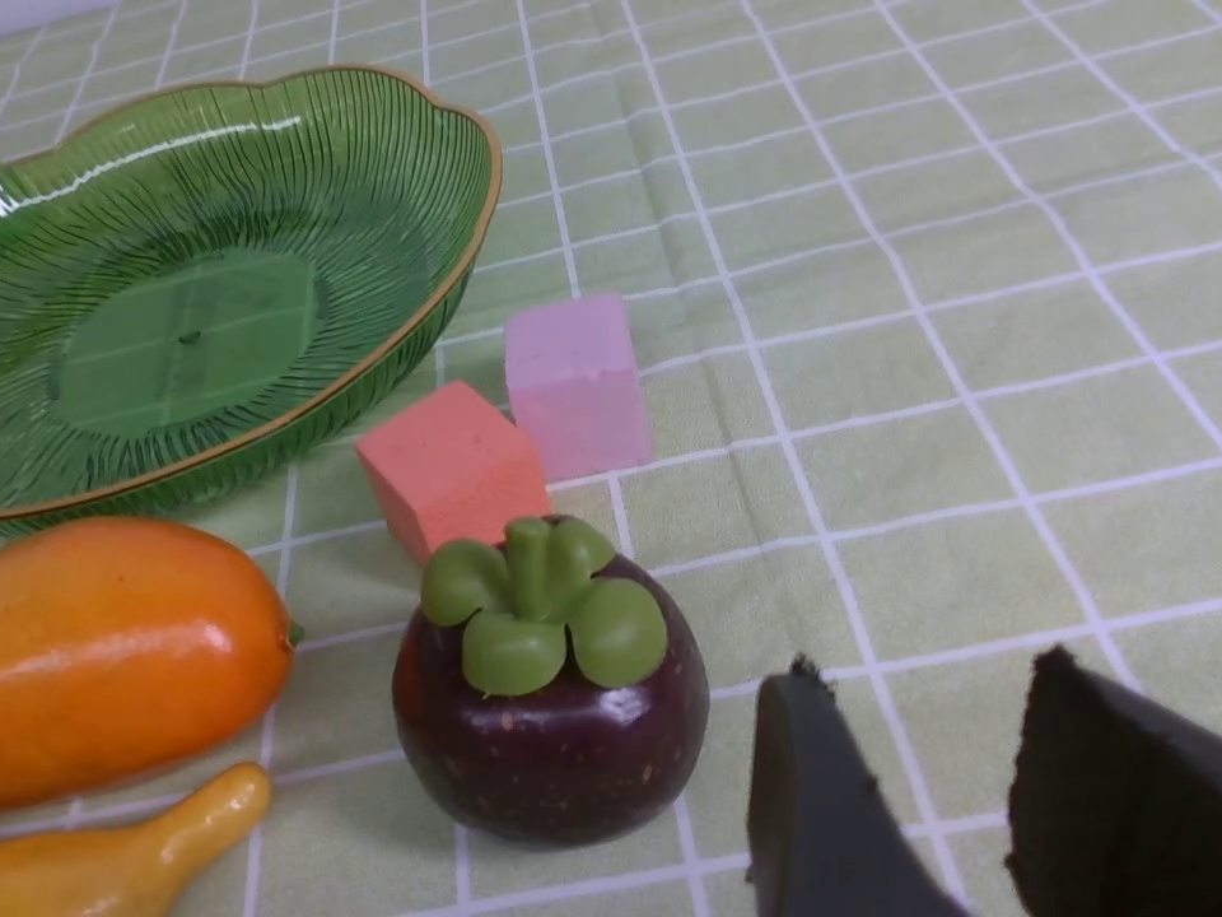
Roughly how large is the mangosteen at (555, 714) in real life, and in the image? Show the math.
Real span ≈ 6.0 cm
Opposite edges: (498, 546), (598, 841)
Span in the image = √((598 − 498)² + (841 − 546)²) = 311 px
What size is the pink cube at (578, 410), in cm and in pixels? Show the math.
Real span ≈ 4.8 cm
Opposite edges: (558, 304), (590, 472)
Span in the image = √((590 − 558)² + (472 − 304)²) = 171 px
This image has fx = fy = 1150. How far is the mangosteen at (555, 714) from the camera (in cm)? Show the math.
Distance from the camera = focal length × real span ÷ span in the image = 1150 × 6.0 ÷ 311 = 22.2 cm
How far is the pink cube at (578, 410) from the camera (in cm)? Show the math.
Distance from the camera = focal length × real span ÷ span in the image = 1150 × 4.8 ÷ 171 = 32.3 cm
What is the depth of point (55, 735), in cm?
26.0
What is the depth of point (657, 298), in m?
0.38
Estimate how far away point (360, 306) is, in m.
0.42
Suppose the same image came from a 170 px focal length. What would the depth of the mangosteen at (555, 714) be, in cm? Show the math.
Distance from the camera = focal length × real span ÷ span in the image = 170 × 6.0 ÷ 311 = 3.3 cm
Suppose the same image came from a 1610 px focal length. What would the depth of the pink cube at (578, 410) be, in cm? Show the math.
Distance from the camera = focal length × real span ÷ span in the image = 1610 × 4.8 ÷ 171 = 45.2 cm
